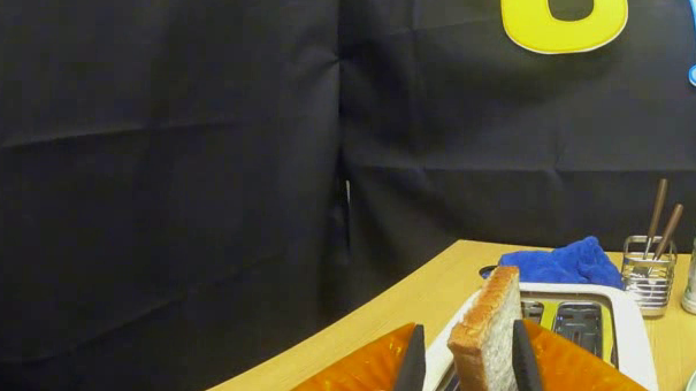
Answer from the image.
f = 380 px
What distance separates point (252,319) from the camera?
Around 0.896 m.
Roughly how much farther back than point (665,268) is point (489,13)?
Around 0.337 m.
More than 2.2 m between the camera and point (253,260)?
No.
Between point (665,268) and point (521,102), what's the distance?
Around 0.493 m.
